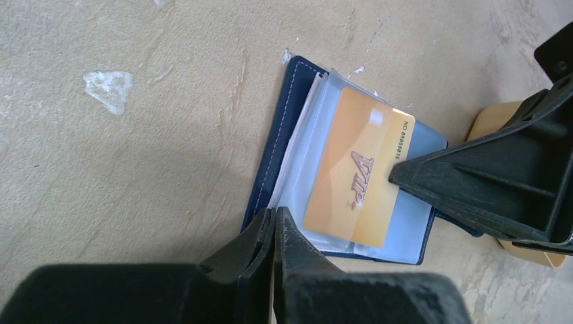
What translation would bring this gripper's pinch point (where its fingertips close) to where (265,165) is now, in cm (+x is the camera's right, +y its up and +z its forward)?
(-0.6, 2.5, 0.4)

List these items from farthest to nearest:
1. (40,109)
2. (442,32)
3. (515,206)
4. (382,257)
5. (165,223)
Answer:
(442,32) → (382,257) → (515,206) → (165,223) → (40,109)

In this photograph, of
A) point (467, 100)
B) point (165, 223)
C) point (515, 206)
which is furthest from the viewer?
point (467, 100)

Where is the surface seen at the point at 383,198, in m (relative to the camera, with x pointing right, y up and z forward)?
(0.057, -0.020, 0.178)

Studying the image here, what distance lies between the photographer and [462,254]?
273 millimetres

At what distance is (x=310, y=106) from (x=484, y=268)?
277 mm

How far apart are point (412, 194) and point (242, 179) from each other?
0.106 metres

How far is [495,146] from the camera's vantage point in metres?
0.167

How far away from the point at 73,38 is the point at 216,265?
100 mm

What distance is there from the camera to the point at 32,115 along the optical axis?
0.333 feet

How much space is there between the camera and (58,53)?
10.4cm

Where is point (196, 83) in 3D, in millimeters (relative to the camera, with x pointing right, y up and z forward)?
(-43, 37, 131)

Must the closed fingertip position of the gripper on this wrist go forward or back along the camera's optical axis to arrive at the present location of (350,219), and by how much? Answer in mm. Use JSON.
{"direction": "forward", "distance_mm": 23}

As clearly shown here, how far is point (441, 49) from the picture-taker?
230mm

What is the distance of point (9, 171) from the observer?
10.0cm

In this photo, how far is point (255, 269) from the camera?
0.071 metres

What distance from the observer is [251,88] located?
14.5 cm

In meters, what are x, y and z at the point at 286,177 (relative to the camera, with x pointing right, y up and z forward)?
(-0.002, -0.007, 0.156)

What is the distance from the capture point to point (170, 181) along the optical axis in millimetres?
128

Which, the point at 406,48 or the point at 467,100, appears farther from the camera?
the point at 467,100

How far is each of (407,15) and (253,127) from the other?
0.146 meters

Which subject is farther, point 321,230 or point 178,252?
point 321,230

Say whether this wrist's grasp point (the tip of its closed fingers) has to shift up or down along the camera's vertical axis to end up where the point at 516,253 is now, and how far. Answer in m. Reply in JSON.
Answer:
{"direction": "down", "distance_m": 0.067}

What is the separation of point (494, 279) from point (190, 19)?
37.8 cm

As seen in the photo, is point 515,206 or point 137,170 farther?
point 515,206

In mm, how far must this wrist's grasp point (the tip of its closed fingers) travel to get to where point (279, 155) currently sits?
31
